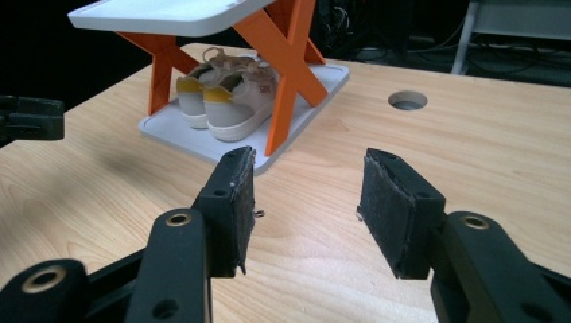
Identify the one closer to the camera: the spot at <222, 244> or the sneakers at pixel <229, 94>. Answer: the spot at <222, 244>
